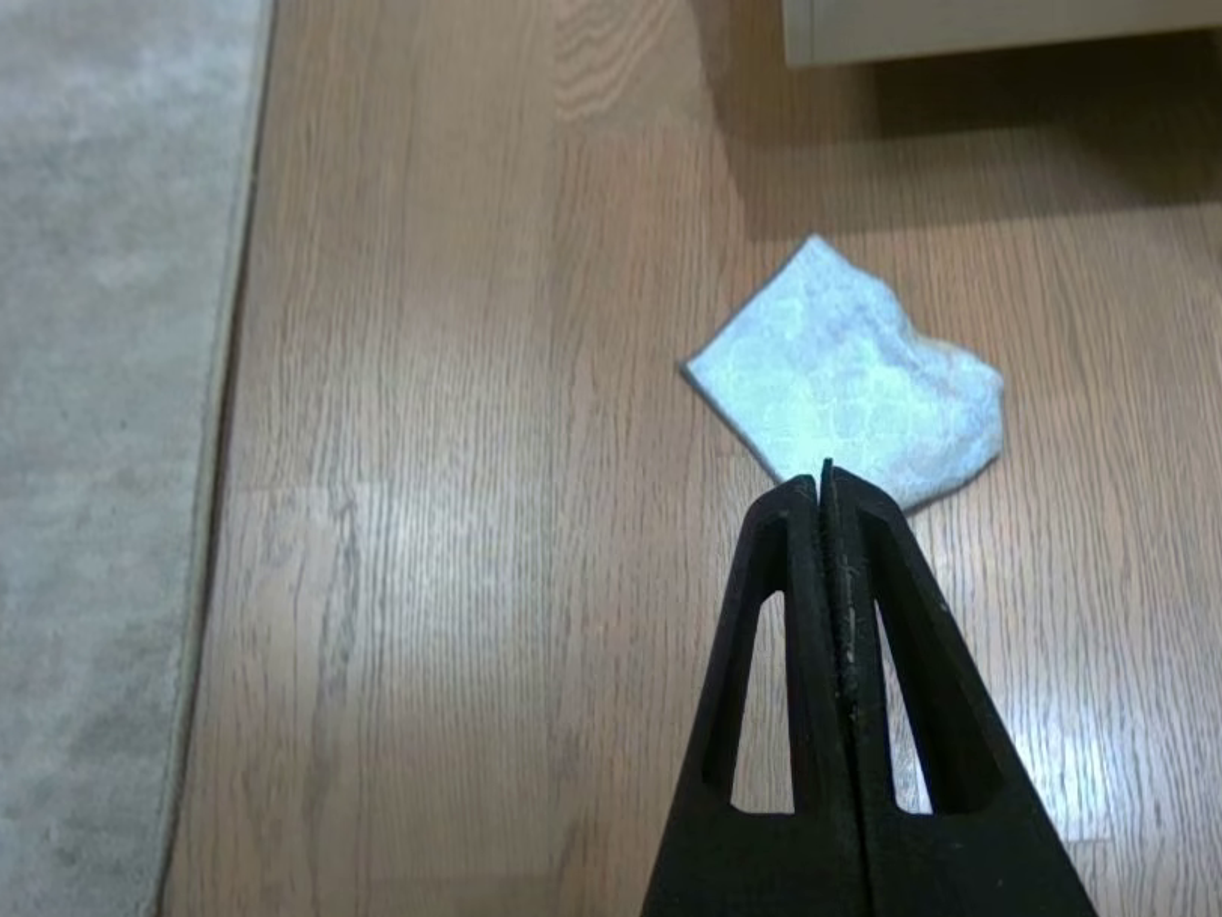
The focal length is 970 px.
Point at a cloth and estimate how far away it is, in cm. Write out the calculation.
Location: (822, 378)
Opposite edges: (754, 296), (952, 490)
Apparent size = √((952 - 754)² + (490 - 296)²) = 277 px
Real size ≈ 21.7 cm
Distance from the camera = focal length × real size / apparent size = 970 × 21.7 / 277 = 76.0 cm
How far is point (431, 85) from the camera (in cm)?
86.9
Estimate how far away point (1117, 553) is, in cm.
69.3
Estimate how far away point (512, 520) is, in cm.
74.0
